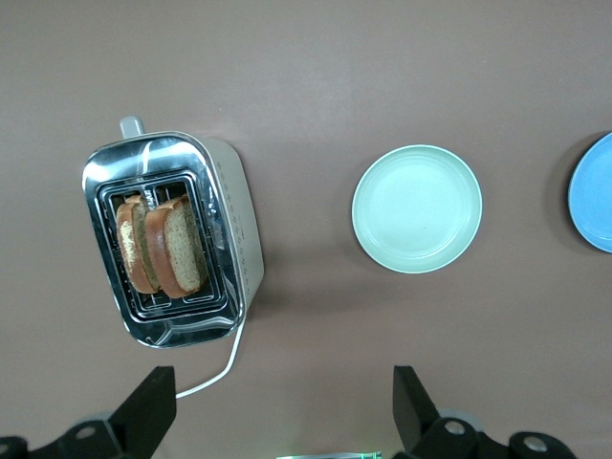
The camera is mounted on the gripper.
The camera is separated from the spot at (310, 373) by 25.6 inches.
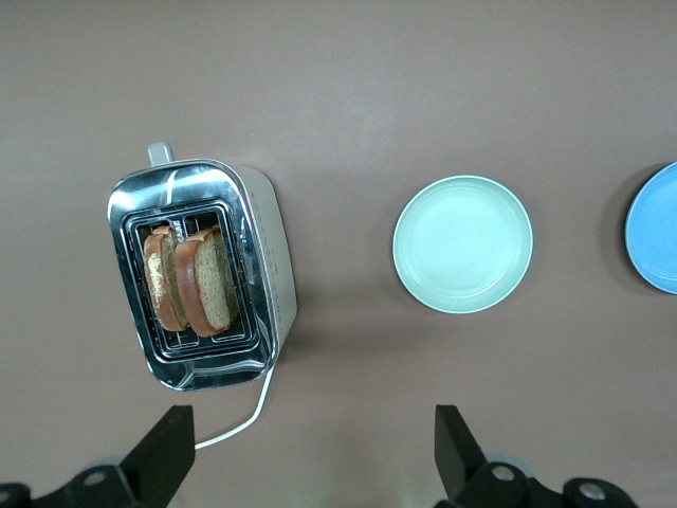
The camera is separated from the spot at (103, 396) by 26.0 inches.
